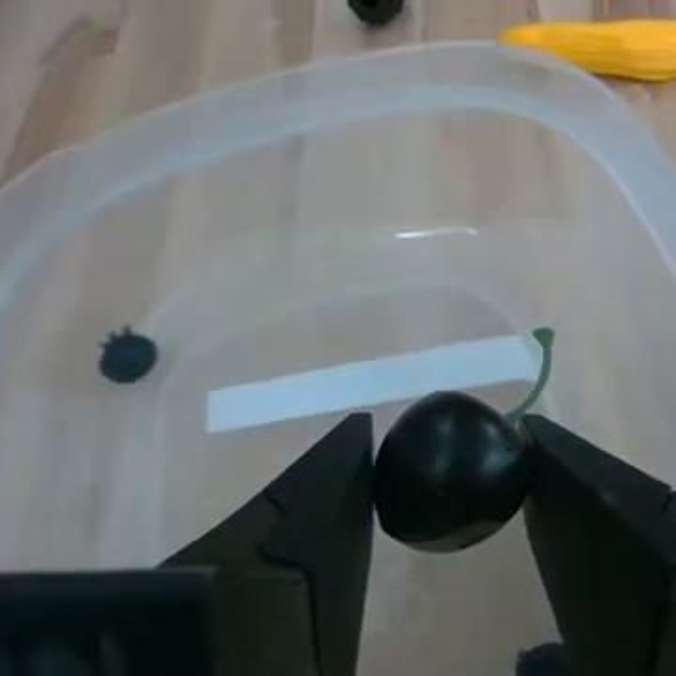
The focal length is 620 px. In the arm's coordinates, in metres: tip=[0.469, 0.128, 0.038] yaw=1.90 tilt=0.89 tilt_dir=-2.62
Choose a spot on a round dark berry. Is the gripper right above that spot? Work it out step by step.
Round dark berry: at (451, 470)
Going straight down, the gripper lands at: (462, 439)
Offset right in the image ≈ 0.000 m
Offset up in the image ≈ -0.009 m
Image right, in the arm's axes = (cos(yaw), sin(yaw)) = (cos(1.90), sin(1.90)) = (-0.323, 0.946)
Image up, in the arm's axes = (-sin(yaw), cos(yaw)) = (-0.946, -0.323)
Move = offset right × image right + offset up × image up = 0.000 × (-0.323, 0.946) + (-0.009) × (-0.946, -0.323) = (0.009, 0.003) m
New position = tip + move = (0.469, 0.128) + (0.009, 0.003) = (0.478, 0.131) m
Length of the move = √(0.009² + 0.003²) = 0.009 m
Lined up (within 0.02 m)? 0.009 < 0.02, so yes
